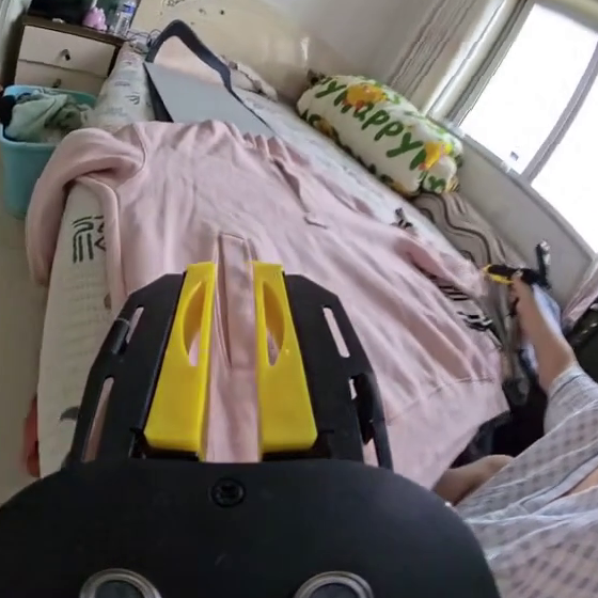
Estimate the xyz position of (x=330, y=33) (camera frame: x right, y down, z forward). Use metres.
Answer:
(0.346, -1.954, 1.710)

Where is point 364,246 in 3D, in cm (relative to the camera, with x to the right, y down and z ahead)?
(12.3, -9.5, 54.9)

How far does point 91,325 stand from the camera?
0.194 meters

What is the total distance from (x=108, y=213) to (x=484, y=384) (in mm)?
617

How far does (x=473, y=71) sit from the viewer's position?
164.7 centimetres

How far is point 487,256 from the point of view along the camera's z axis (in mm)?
1358

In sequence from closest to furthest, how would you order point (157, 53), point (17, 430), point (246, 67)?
point (17, 430) → point (157, 53) → point (246, 67)

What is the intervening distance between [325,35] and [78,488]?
2601 millimetres

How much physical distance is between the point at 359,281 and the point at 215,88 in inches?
45.51

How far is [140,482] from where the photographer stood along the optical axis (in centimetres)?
4.7

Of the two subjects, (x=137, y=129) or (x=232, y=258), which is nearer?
(x=232, y=258)

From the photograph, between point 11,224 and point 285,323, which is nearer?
point 285,323

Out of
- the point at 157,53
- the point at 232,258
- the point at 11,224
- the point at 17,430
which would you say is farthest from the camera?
the point at 157,53

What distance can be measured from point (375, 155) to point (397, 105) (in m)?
0.370

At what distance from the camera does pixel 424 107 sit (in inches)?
68.68

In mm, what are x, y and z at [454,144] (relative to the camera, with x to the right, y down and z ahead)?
(931, -830, 1478)

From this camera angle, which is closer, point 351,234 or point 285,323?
point 285,323

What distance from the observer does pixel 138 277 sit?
212 mm

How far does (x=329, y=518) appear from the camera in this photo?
0.159 ft

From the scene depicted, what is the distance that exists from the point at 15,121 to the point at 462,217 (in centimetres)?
192.3

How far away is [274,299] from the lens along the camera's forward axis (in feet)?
0.341

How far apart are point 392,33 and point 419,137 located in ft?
4.548

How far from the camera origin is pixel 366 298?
1.361ft
